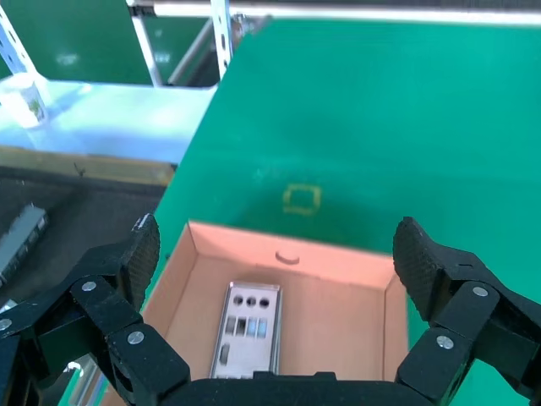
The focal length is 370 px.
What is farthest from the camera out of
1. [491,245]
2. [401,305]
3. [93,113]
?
[93,113]

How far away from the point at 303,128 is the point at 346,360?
0.951 ft

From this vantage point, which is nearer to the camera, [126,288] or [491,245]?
[126,288]

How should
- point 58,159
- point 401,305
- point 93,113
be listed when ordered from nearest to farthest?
point 401,305, point 58,159, point 93,113

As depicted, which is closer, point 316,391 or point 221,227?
point 316,391

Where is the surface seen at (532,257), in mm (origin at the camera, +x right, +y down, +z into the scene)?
(241, 51, 345)

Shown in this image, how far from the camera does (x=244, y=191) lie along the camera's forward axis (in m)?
0.408

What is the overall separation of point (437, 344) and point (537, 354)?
0.111 ft

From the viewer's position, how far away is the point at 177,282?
307 millimetres

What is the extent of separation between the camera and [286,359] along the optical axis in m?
0.285

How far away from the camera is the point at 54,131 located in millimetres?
701

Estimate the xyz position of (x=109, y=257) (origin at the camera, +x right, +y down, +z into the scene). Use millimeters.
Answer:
(-54, 18, 120)

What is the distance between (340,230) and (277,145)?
0.143m

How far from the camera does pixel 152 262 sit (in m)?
0.140

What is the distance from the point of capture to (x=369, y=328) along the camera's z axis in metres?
0.298

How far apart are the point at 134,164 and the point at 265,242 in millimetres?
323

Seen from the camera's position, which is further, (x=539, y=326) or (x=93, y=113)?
(x=93, y=113)

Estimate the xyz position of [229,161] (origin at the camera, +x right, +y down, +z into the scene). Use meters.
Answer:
(-0.050, -0.049, 0.440)

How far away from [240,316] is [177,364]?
0.217 m

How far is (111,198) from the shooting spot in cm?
50.9

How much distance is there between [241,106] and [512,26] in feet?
1.623

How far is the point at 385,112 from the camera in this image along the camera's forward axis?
492mm

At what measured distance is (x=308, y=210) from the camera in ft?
1.272
